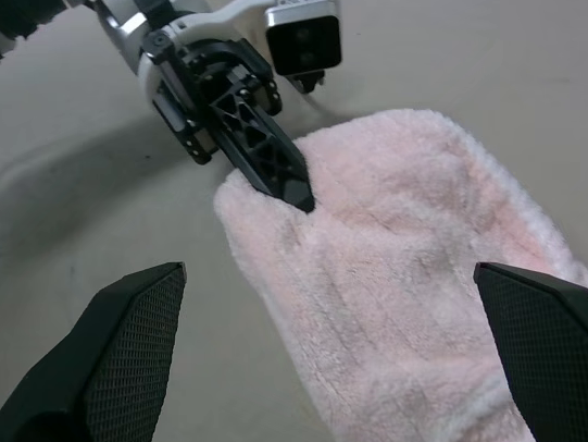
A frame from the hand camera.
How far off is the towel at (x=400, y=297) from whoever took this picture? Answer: 7.0in
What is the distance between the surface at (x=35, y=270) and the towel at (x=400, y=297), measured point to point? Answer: 8.5in
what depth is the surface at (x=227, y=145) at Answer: 8.7in
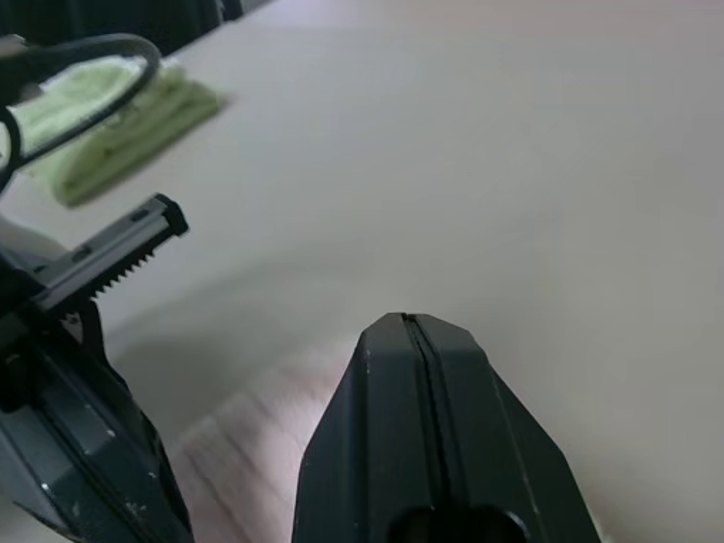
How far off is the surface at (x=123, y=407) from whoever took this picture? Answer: 5.0in
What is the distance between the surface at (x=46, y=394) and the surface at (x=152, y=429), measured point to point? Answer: 1.2in
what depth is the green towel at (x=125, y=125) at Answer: 18.0in
